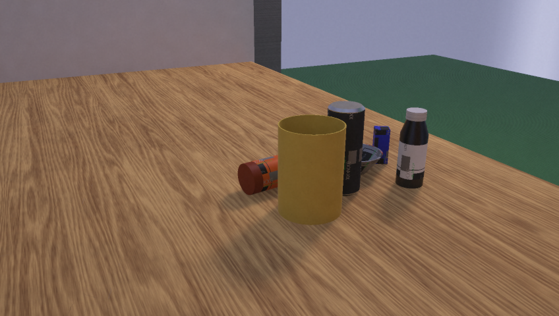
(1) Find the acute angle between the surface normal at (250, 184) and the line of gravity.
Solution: 90°
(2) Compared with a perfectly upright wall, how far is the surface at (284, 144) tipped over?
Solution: 0°
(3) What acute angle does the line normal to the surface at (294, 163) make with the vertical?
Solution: 90°
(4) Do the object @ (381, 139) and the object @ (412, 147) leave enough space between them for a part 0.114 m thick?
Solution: Nope
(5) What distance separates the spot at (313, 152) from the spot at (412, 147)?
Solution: 0.197 m
